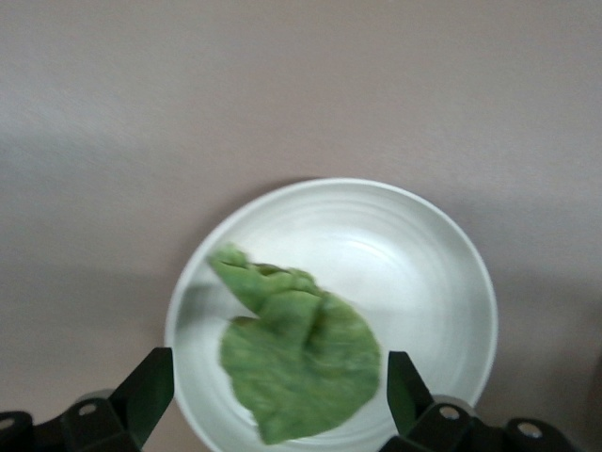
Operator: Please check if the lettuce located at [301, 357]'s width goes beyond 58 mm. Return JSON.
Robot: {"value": true}
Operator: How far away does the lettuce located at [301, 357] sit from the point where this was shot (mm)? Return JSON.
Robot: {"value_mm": 225}
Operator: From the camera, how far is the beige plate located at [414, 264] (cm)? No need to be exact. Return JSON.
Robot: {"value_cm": 23}
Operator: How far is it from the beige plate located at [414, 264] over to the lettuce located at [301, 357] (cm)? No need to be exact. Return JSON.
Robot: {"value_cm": 9}
